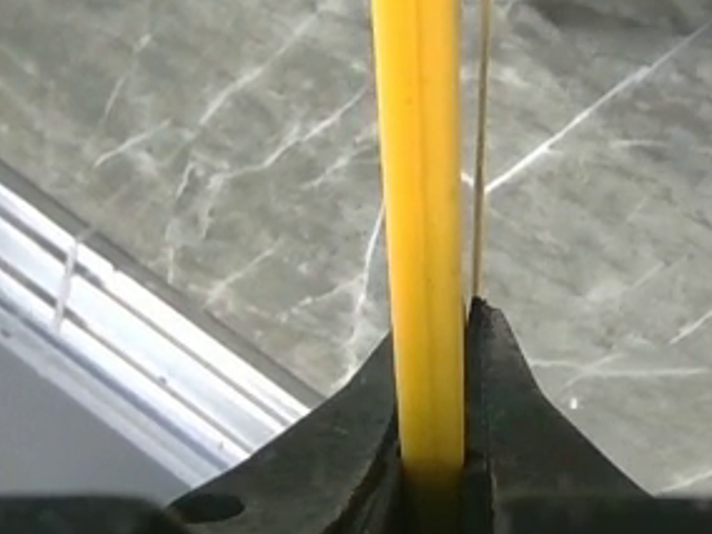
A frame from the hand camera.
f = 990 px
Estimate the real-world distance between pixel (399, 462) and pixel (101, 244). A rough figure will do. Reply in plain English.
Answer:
They're about 0.37 m apart.
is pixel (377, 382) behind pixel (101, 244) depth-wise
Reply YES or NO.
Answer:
NO
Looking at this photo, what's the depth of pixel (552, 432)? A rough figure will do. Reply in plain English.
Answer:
0.09 m, roughly.
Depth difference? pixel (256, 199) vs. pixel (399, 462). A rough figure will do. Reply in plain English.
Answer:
Close to 0.29 m.
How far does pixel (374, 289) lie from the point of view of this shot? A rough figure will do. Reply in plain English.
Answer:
It's 0.38 m away.
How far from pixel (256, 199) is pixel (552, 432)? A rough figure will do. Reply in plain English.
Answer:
I'd say 0.30 m.
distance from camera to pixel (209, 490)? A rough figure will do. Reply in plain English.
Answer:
Around 0.08 m.
